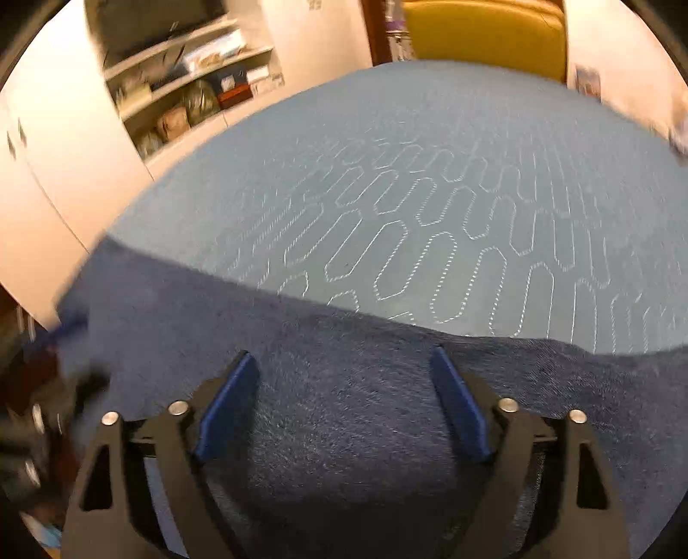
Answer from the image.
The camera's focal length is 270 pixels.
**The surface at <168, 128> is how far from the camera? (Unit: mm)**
1073 mm.

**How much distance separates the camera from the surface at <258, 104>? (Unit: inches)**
55.5 in.

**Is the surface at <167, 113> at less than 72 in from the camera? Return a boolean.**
True

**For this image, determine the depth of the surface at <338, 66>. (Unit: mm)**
1693 mm.

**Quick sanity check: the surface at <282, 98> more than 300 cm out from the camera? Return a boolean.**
False

